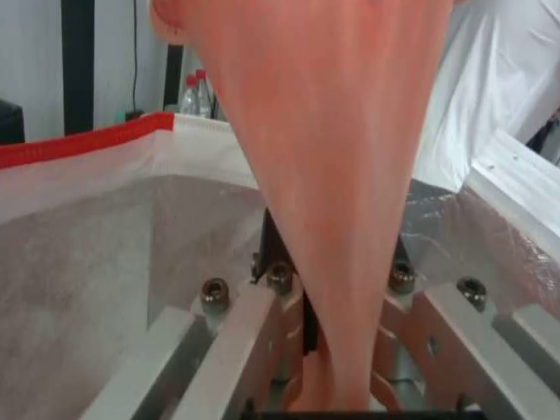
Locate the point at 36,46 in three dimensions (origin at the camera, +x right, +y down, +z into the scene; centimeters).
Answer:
(-49.1, -24.7, 65.6)

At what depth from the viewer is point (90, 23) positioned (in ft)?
2.08

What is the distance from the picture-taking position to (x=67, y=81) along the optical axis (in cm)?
66.2

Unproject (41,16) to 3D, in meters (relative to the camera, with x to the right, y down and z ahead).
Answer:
(-0.476, -0.290, 0.649)

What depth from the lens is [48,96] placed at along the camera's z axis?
694 millimetres

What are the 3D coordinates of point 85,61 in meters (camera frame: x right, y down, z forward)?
(-0.395, -0.227, 0.658)

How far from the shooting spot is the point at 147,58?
0.98 metres

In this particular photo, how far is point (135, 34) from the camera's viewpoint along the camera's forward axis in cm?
90.0

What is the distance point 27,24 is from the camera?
629 millimetres

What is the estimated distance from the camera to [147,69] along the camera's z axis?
100.6 centimetres

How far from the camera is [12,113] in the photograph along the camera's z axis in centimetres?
54.0

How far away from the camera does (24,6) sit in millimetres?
611
